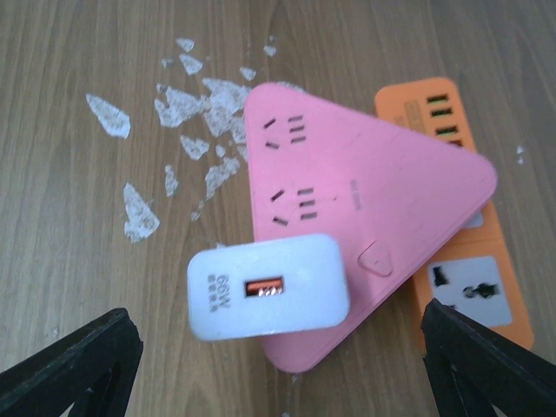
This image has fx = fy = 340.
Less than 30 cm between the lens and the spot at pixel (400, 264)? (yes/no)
yes
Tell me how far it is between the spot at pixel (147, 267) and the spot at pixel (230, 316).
9.3 cm or so.
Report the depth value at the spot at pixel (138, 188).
Its depth is about 19.2 cm.
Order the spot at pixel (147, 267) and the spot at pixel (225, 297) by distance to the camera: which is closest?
The spot at pixel (225, 297) sits closer.
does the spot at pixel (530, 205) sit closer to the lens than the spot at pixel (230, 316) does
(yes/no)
no
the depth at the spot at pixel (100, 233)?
18.1 cm.
